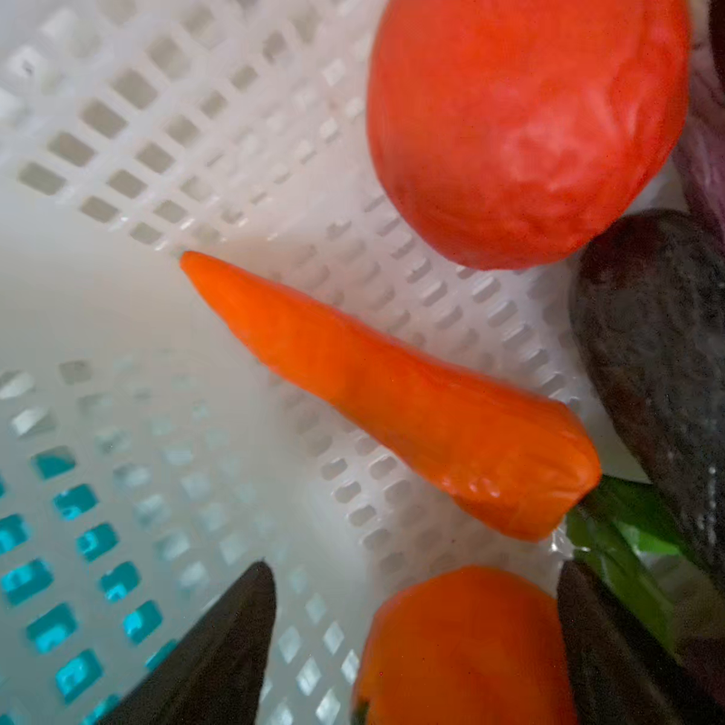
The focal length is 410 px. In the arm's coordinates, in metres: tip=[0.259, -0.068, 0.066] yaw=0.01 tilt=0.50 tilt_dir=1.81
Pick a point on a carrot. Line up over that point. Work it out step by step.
Carrot: pixel (388, 388)
Going straight down, the gripper lands at: (429, 508)
Gap right in the picture ≈ -0.010 m
Gap up in the picture ≈ 0.040 m
Picture right, in the arm's axes = (cos(yaw), sin(yaw)) = (cos(0.01), sin(0.01)) = (1.000, 0.010)
Picture up, in the arm's axes = (-sin(yaw), cos(yaw)) = (-0.010, 1.000)
Move = gap right × picture right + gap up × picture up = -0.010 × (1.000, 0.010) + 0.040 × (-0.010, 1.000) = (-0.010, 0.040) m
Goal = tip + move = (0.259, -0.068) + (-0.010, 0.040) = (0.249, -0.028) m
Distance to move = √((-0.010)² + 0.040²) = 0.041 m
Lined up before moving (within 0.02 m)? 0.041 ≥ 0.02, so no
